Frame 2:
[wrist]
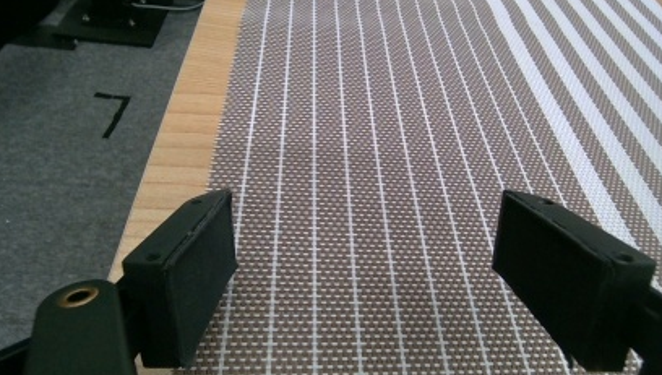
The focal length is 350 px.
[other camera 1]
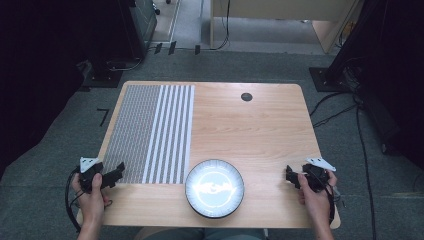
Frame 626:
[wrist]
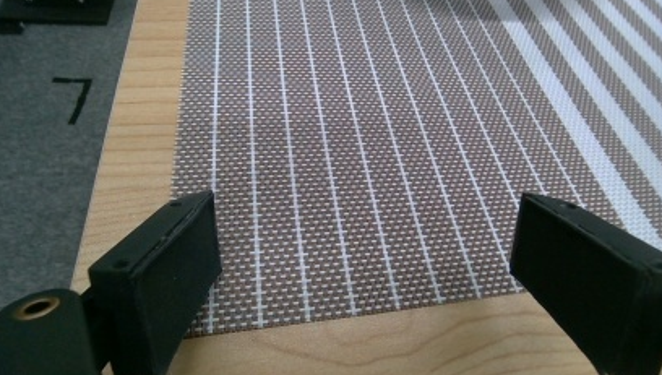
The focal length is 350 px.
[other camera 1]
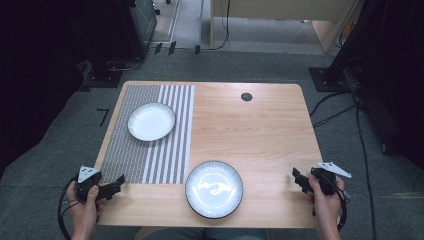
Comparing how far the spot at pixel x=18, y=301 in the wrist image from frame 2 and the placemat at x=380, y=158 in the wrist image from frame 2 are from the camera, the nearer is the placemat at x=380, y=158 in the wrist image from frame 2.
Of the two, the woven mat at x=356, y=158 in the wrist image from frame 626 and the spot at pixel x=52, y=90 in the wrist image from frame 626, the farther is the spot at pixel x=52, y=90 in the wrist image from frame 626.
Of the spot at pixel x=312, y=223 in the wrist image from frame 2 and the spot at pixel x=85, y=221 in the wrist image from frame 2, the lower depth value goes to the spot at pixel x=312, y=223 in the wrist image from frame 2.
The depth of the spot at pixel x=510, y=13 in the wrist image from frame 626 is 18.2 centimetres.
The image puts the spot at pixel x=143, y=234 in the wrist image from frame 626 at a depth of 6.8 centimetres.
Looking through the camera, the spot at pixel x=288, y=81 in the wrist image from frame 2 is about 16.0 centimetres away.
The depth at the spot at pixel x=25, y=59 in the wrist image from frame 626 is 96.3 centimetres.
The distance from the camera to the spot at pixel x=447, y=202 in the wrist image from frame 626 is 11.9 centimetres.
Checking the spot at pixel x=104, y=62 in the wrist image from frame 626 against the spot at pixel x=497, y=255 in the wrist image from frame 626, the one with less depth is the spot at pixel x=497, y=255 in the wrist image from frame 626.
